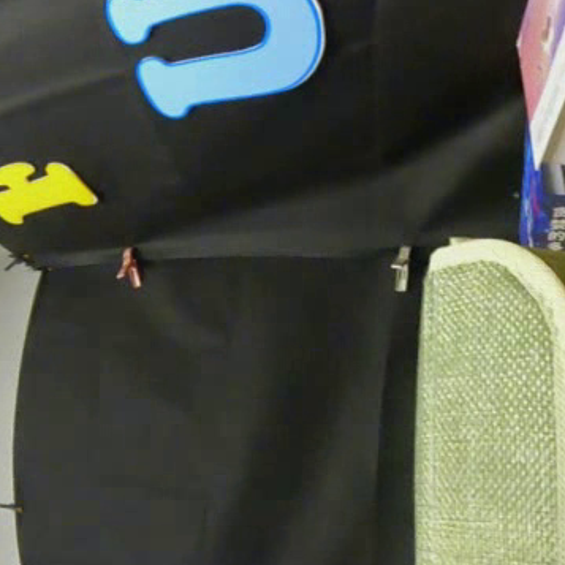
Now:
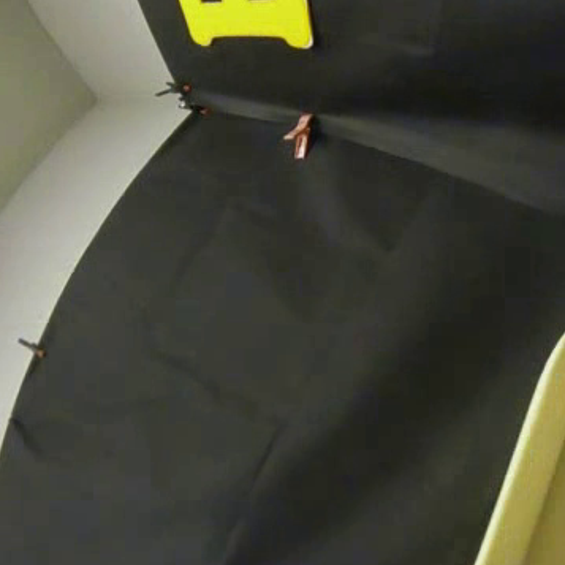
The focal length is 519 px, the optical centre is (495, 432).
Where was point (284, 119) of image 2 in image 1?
[112, 258]
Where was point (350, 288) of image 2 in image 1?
[213, 376]
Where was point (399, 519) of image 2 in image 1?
[320, 536]
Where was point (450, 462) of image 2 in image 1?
[337, 481]
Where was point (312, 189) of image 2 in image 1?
[155, 309]
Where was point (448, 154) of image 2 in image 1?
[240, 241]
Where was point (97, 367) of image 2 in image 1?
[65, 502]
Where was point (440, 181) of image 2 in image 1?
[244, 265]
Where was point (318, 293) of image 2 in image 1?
[193, 388]
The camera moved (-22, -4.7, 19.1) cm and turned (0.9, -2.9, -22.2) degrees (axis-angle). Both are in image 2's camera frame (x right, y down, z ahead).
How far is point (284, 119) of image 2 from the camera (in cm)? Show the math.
In image 1: (112, 258)
Lens distortion: too large to triangulate
Depth ≈ 91.3 cm
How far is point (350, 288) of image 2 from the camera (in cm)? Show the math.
In image 1: (213, 376)
Lens distortion: too large to triangulate
Depth ≈ 88.0 cm
